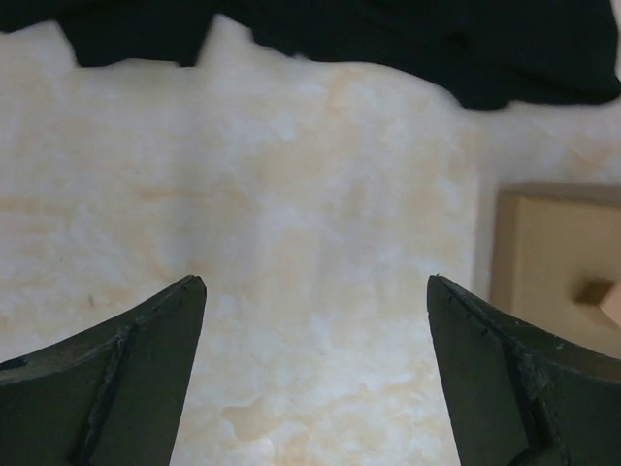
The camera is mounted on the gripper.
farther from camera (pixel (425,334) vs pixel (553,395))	pixel (425,334)
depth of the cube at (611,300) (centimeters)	28.5
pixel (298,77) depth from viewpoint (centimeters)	30.1
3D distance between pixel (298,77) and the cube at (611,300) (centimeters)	27.0
